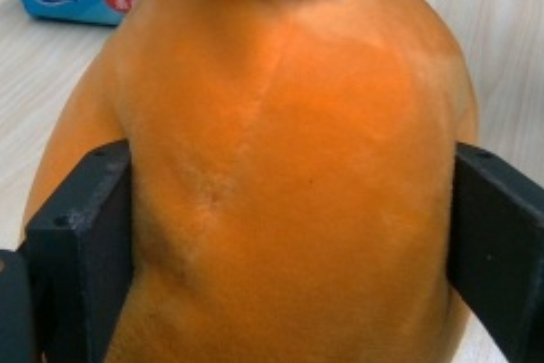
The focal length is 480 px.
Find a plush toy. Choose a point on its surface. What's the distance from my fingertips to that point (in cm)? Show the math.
Where the fingertips would meet: pixel (286, 168), depth: about 11.2 cm
Plush toy: pixel (284, 99), depth: about 7.4 cm
Ahead = object depth - fingertip depth = 7.4 - 11.2 = -3.8 cm
Right of the fingertips: about -0.4 cm
Down from the fingertips: about -1.3 cm
Distance = sqrt(ahead^2 + right^2 + down^2) = sqrt((-3.8)^2 + (-0.4)^2 + (-1.3)^2) = 4.0 cm
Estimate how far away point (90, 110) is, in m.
0.098
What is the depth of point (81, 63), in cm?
27.6
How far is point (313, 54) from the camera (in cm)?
7.5
